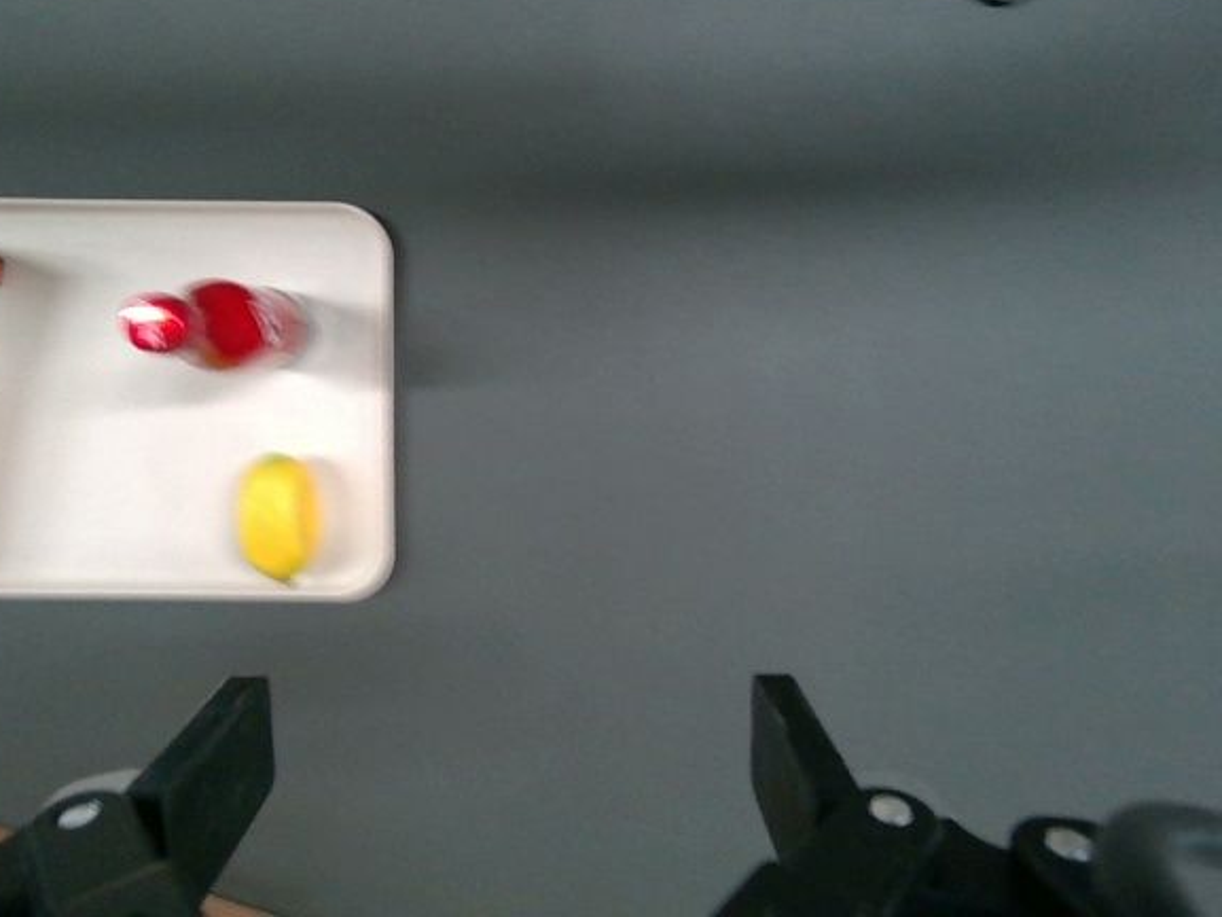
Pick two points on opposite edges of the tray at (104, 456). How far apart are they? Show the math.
Real span ~ 26.8 cm
Edges: (127, 596), (132, 202)
Span in the image = sqrt((132 - 127)**2 + (596 - 202)**2) = 394 px
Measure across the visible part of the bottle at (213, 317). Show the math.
Real span ~ 4.9 cm
Edges: (213, 280), (213, 369)
Span in the image = 369 - 280 = 89 px
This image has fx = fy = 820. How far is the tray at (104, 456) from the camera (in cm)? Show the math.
Distance = focal length * real span / span in the image = 820 * 26.8 / 394 = 55.8 cm
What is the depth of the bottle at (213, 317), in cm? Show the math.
Distance = focal length * real span / span in the image = 820 * 4.9 / 89 = 45.1 cm
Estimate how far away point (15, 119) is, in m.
0.54
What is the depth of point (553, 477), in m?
0.57
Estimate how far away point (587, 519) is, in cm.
56.8
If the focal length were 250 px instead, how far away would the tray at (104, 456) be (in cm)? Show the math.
Distance = focal length * real span / span in the image = 250 * 26.8 / 394 = 17.0 cm
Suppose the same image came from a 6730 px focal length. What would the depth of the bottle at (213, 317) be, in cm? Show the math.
Distance = focal length * real span / span in the image = 6730 * 4.9 / 89 = 370.5 cm
